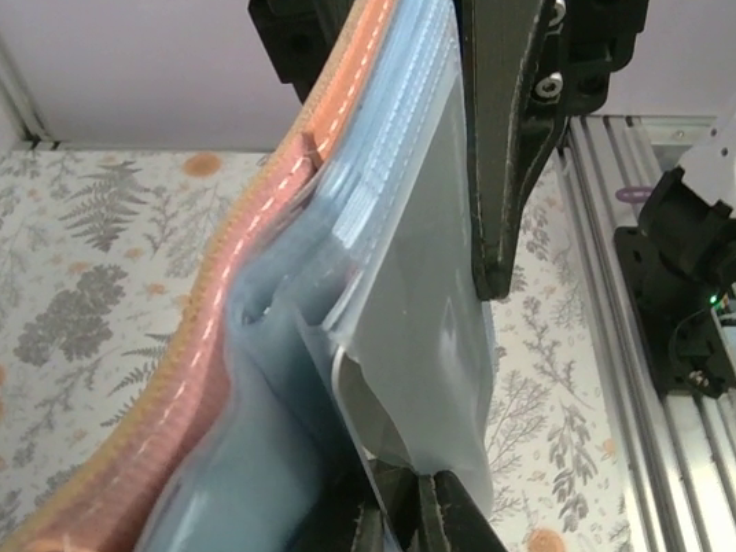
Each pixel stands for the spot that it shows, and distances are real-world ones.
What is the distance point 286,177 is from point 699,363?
54.1 centimetres

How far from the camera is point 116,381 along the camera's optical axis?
1.775 feet

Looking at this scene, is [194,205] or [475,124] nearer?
[475,124]

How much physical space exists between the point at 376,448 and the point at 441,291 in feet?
0.095

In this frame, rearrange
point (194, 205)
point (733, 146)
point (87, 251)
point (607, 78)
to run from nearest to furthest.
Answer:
point (607, 78)
point (733, 146)
point (87, 251)
point (194, 205)

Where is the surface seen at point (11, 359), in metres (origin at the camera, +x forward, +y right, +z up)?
(0.561, -0.332, -0.078)

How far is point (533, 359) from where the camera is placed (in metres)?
0.537

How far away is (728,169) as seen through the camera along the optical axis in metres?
0.417

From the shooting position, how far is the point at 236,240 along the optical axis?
7.0 cm

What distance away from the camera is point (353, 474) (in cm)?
8.5

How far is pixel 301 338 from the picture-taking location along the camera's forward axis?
7.1 centimetres

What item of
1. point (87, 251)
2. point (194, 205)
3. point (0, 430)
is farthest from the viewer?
point (194, 205)

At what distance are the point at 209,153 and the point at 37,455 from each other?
0.407 meters

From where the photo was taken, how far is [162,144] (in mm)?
844

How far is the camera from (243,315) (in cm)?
7.0

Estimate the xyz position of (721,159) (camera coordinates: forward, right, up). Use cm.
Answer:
(42.3, 25.8, 8.5)

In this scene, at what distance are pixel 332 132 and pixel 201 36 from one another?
73.4 centimetres

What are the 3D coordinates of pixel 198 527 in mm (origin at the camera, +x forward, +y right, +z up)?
(61, -18, -26)

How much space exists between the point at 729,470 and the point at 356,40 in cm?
51.0

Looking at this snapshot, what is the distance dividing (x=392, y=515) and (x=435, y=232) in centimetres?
4.2

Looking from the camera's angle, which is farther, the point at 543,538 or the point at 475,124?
the point at 543,538

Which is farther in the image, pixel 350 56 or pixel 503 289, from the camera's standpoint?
pixel 503 289

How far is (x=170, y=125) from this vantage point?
0.821 metres
